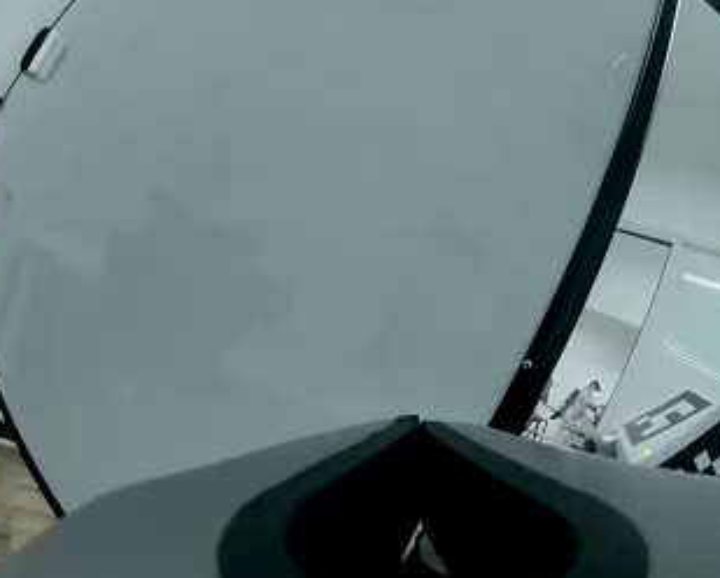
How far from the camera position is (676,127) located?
176.6 cm

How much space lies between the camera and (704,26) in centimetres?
121.7

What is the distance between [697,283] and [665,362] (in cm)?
53.8

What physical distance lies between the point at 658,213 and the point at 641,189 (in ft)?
0.711

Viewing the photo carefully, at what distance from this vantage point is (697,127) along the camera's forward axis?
1650 mm

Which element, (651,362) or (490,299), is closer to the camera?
(490,299)

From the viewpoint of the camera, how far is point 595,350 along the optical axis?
6.530 ft

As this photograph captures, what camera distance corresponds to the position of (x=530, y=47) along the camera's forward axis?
288 millimetres

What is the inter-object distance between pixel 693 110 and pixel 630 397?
215.5cm

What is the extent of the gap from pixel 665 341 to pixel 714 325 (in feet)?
1.035

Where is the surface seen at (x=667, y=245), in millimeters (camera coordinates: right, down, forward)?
(1984, -249, 1747)

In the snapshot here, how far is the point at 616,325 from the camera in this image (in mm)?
1920

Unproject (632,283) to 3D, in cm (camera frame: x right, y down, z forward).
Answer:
(177.5, -0.8, 188.7)

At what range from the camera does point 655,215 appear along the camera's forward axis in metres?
1.793

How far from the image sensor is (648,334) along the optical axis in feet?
5.561

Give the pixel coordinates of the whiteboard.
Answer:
(325, 173)

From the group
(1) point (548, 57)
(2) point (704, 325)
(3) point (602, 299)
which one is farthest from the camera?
(3) point (602, 299)

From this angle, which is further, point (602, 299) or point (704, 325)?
point (602, 299)
